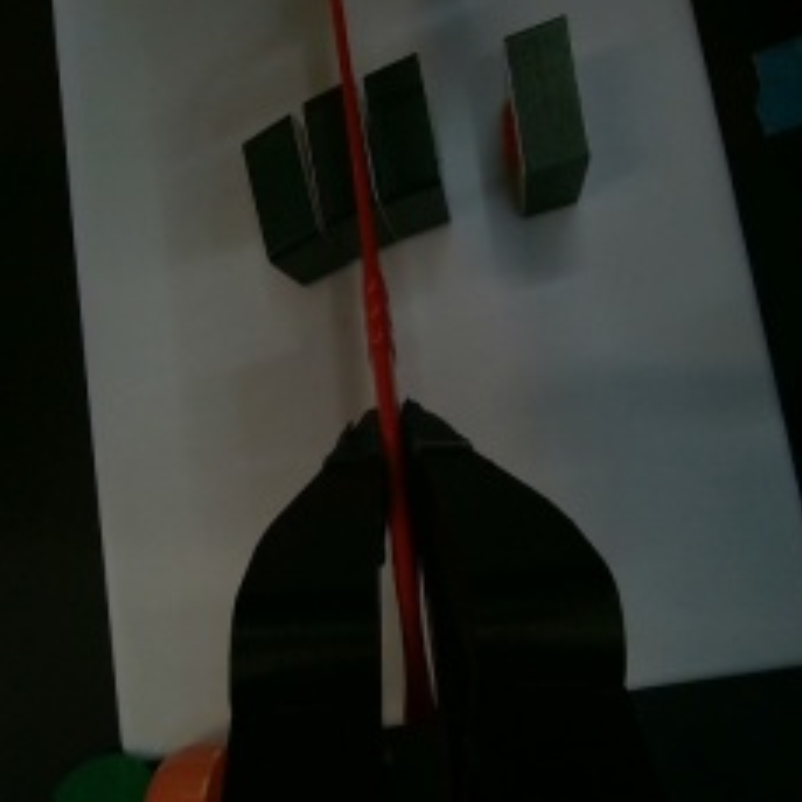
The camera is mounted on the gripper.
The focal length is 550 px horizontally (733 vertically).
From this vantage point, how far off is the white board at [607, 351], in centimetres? 20.1 centimetres
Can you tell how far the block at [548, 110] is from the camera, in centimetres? 17.5 centimetres
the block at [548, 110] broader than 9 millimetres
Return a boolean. True
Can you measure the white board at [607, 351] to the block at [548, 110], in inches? 2.7 inches
